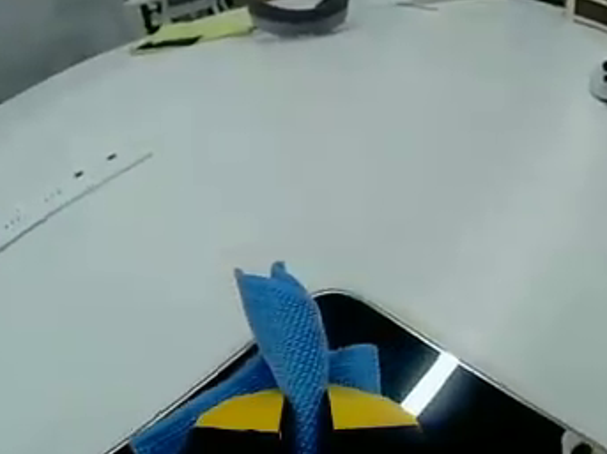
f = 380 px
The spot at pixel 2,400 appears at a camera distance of 128 millimetres.
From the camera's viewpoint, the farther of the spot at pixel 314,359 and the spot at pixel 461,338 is the spot at pixel 461,338.
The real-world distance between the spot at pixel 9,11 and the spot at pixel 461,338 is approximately 1012 millimetres.
